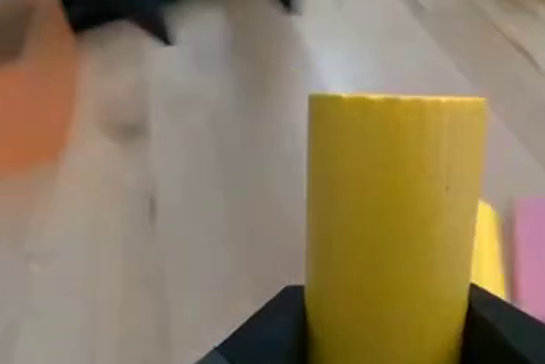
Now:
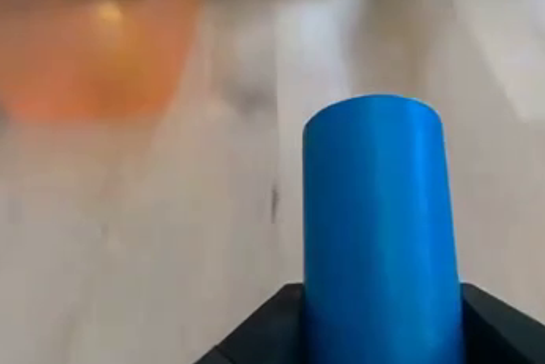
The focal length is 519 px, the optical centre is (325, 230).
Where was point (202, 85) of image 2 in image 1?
[91, 127]
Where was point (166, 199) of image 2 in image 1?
[71, 225]
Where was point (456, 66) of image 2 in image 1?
[289, 70]
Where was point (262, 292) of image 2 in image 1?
[148, 278]
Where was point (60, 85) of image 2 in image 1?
out of view
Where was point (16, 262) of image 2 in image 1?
out of view
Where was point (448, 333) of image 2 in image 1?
on the gripper
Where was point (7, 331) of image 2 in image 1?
out of view
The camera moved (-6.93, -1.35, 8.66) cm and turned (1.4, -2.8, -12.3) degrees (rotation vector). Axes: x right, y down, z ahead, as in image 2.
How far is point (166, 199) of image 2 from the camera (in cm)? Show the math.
Match in image 1: (71, 225)
Lens distortion: small
Without the rotation = (71, 225) rotated by (-1.4, 2.8, 12.3) degrees = (107, 187)
Disparity in x = 107 - 166 = -59 px
Pixels from centre = 107 - 325 = -218 px
Depth = (focal length * move right - pixels from centre * move ahead) / disparity = (519 * (-6.93) - (-218) * 8.66) / (-59) = (-3596.67 - (-1887.88)) / (-59) = -1708.79 / (-59) = 29.0 cm
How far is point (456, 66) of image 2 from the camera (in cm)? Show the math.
Match in image 1: (289, 70)
Lens distortion: small
Without the rotation = (289, 70) rotated by (-1.4, 2.8, 12.3) degrees = (348, 83)
Disparity in x = 348 - 456 = -108 px
Pixels from centre = 348 - 325 = 23 px
Depth = (focal length * move right - pixels from centre * move ahead) / disparity = (519 * (-6.93) - 23 * 8.66) / (-108) = (-3596.67 - 199.18) / (-108) = -3795.85 / (-108) = 35.1 cm
